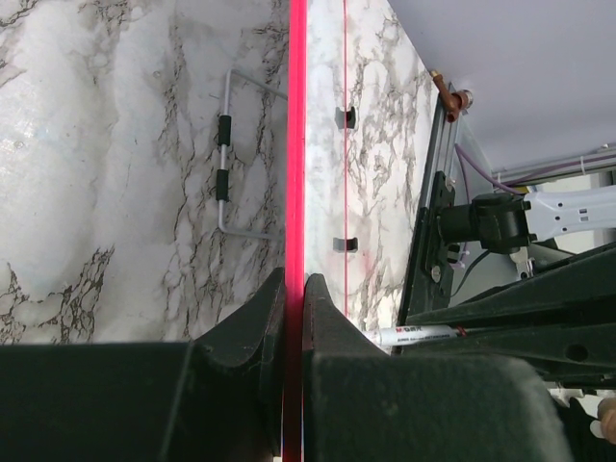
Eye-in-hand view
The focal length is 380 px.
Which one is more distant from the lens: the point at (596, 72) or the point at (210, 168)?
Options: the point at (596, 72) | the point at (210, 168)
the point at (596, 72)
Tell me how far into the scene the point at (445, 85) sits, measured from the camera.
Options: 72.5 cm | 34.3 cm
72.5 cm
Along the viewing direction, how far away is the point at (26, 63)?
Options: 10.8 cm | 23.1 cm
23.1 cm
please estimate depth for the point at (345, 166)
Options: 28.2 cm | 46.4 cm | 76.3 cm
46.4 cm
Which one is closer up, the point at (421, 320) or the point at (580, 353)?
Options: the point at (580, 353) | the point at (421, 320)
the point at (580, 353)
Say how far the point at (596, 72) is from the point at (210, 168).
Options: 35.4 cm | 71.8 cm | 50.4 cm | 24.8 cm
71.8 cm
